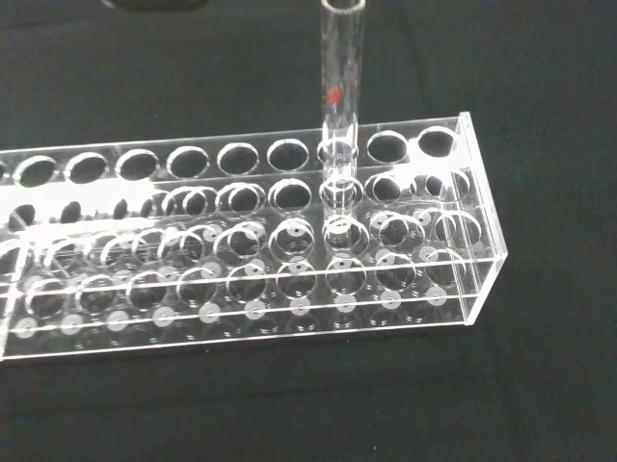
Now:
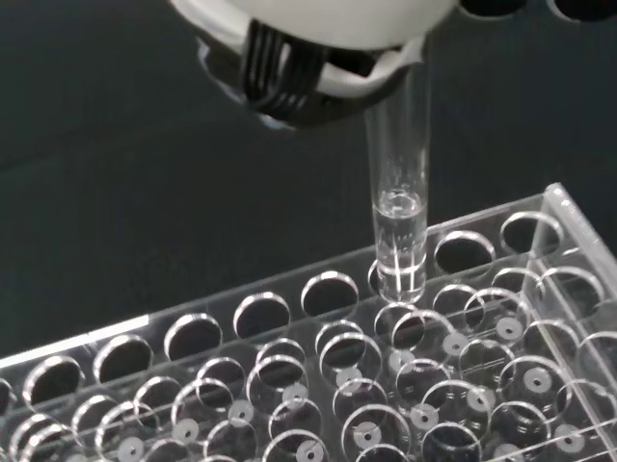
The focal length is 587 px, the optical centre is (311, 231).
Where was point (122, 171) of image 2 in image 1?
[145, 38]
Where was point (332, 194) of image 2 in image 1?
[312, 92]
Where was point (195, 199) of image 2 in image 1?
[200, 73]
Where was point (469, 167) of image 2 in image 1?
[427, 93]
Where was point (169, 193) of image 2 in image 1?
[180, 64]
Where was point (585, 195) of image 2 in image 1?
[510, 133]
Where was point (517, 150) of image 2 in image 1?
[470, 86]
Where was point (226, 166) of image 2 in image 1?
[231, 51]
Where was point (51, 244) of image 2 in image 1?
[78, 86]
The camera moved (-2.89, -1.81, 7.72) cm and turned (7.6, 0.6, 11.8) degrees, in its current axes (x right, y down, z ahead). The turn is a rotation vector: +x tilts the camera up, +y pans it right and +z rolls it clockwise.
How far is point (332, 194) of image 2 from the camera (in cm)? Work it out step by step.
Same point in image 1: (312, 92)
Lens distortion: small
With the camera's turn undone = (312, 92) rotated by (-7.6, -0.6, -11.8) degrees = (286, 175)
Shift in x = 286 - 332 = -46 px
Pixels from centre = 286 - 311 = -25 px
Depth = (focal length · move right - pixels from centre · move ahead) / shift = (587 · (-2.89) - (-25) · 7.72) / (-46) = (-1696.43 - (-193)) / (-46) = -1503.43 / (-46) = 32.7 cm
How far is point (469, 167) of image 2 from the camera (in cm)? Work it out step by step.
Same point in image 1: (427, 93)
Lens distortion: small
With the camera's turn undone = (427, 93) rotated by (-7.6, -0.6, -11.8) degrees = (396, 153)
Shift in x = 396 - 469 = -73 px
Pixels from centre = 396 - 311 = 85 px
Depth = (focal length · move right - pixels from centre · move ahead) / shift = (587 · (-2.89) - 85 · 7.72) / (-73) = (-1696.43 - 656.2) / (-73) = -2352.63 / (-73) = 32.2 cm
